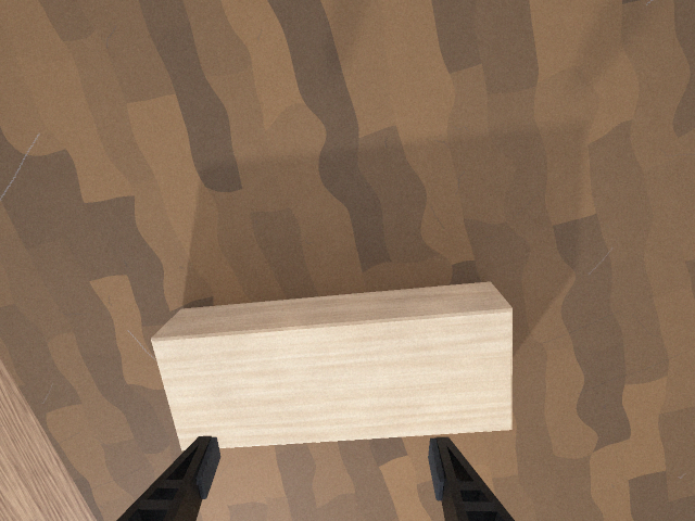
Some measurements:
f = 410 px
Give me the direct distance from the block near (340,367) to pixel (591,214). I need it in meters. 0.120 m
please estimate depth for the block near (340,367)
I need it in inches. 6.4 in
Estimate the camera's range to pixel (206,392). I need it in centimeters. 16.8 cm
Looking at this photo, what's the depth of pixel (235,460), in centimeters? 21.6 cm
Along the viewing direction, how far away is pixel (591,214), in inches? 6.7 in
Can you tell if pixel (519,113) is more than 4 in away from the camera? Yes
